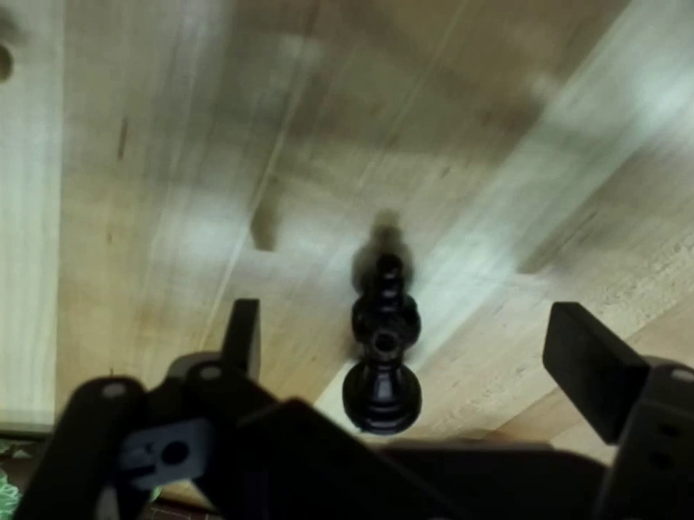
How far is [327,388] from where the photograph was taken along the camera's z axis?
21.1 cm

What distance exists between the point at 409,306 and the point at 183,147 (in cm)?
7.8

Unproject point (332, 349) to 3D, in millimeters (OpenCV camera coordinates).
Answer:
(-5, 32, 191)

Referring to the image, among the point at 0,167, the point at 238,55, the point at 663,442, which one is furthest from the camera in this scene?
the point at 0,167

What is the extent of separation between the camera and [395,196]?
0.140m

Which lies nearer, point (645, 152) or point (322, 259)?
point (645, 152)

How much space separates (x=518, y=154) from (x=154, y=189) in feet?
0.308

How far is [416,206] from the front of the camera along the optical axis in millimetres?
143

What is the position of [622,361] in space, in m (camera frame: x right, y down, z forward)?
(0.064, 0.024, 0.130)

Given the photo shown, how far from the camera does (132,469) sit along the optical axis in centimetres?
10.1

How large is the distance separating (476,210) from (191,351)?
11.6 cm

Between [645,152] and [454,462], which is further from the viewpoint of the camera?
[645,152]

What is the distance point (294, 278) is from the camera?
164mm

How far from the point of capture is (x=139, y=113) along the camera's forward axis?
124 millimetres

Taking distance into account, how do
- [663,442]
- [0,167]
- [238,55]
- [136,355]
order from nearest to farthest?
[663,442], [238,55], [0,167], [136,355]

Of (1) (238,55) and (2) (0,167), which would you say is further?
(2) (0,167)

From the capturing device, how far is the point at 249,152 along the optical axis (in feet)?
0.431

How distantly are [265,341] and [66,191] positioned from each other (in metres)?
0.083

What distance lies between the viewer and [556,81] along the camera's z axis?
0.384 feet

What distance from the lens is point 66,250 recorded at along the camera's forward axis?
159mm

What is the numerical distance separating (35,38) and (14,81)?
0.046ft

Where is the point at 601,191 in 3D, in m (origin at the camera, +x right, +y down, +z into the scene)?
(0.063, -0.017, 0.138)

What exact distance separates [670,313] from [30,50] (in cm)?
19.0
